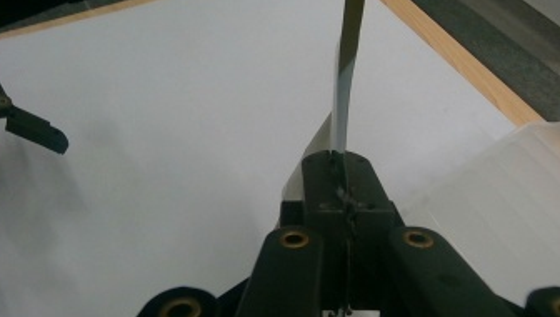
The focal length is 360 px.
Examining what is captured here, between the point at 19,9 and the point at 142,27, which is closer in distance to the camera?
the point at 142,27

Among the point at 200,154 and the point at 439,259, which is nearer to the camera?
the point at 439,259

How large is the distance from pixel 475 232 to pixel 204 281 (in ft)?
0.755

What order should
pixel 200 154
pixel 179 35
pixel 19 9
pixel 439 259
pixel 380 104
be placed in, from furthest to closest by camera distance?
pixel 19 9, pixel 179 35, pixel 380 104, pixel 200 154, pixel 439 259

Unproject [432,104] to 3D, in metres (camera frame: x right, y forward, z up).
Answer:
(0.162, 0.375, 0.057)

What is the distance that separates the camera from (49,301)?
0.858 feet

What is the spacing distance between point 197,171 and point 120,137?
0.078 meters

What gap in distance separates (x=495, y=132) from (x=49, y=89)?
0.443 metres

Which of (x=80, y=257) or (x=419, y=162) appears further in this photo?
(x=419, y=162)

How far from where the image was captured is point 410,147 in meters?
0.346

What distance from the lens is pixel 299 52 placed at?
0.402 metres

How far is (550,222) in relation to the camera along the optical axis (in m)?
0.311

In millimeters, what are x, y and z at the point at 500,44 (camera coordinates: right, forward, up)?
(886, 1398, 459)

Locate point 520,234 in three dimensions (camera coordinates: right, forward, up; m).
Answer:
(0.212, 0.305, -0.067)

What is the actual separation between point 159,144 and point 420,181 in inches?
9.47

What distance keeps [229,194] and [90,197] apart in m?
0.111

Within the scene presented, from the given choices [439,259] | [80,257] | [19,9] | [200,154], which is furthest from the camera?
[19,9]

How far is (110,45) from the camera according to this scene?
0.389m

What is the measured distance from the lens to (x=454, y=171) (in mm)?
336

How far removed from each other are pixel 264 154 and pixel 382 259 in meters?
0.264

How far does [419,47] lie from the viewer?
1.373 feet

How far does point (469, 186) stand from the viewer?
32.7 centimetres

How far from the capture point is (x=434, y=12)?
58.29 inches
